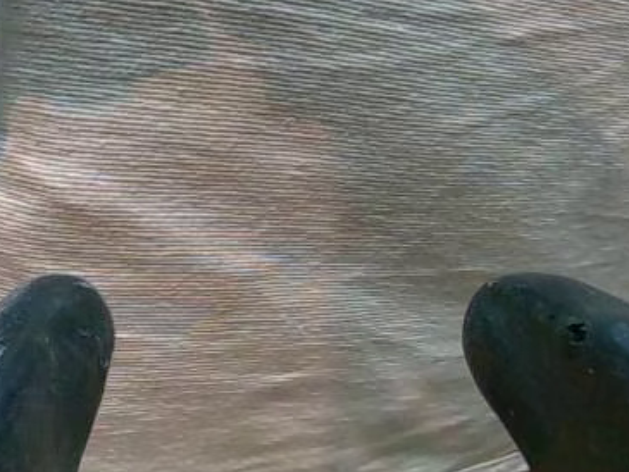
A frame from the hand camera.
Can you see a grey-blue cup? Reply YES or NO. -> NO
Locate the cloth and estimate the distance from the camera (centimetres). If something is missing from the image, reply 'NOT_FOUND'. -> x=374, y=152, 23cm
